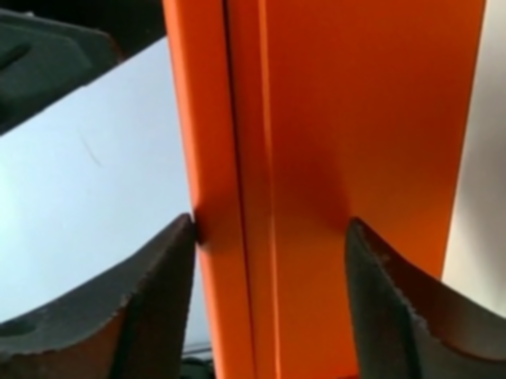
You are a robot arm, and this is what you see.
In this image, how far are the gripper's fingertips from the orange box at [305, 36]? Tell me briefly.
The fingertips are 5.4 cm from the orange box at [305, 36].
